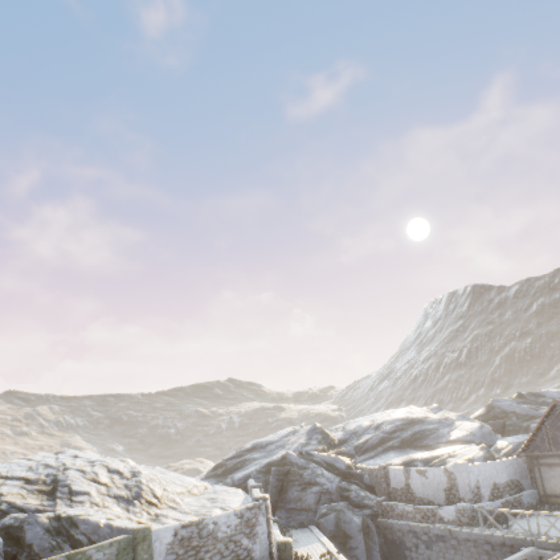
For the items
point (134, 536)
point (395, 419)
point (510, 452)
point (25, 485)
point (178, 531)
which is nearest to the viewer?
point (134, 536)

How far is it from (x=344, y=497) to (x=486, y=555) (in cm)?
986

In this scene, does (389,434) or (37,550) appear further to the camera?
(389,434)

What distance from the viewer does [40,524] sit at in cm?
1636

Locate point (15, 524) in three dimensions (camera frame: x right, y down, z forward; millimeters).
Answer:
(-10679, 10145, 16982)

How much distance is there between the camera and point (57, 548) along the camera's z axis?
15612mm

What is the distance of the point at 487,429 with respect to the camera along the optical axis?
119ft

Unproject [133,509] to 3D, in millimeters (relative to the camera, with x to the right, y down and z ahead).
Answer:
(-7613, 12219, 21492)

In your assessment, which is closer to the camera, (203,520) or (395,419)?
(203,520)

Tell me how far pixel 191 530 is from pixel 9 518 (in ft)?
26.0

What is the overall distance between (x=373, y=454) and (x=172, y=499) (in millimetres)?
18111

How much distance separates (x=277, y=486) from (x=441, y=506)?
11238mm

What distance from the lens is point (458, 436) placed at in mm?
35063

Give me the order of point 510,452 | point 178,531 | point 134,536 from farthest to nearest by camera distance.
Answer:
point 510,452 → point 178,531 → point 134,536

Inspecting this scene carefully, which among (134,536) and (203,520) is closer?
(134,536)

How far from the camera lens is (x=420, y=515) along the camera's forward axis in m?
22.6

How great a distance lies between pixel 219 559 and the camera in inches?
655

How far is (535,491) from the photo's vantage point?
2243 centimetres

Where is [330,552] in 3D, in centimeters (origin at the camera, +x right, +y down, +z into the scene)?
(244, 1323, 1868)

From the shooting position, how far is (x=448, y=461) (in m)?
28.2

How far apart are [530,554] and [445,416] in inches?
964

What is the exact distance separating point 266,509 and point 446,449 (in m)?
20.0

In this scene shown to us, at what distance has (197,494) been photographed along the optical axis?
94.2 ft
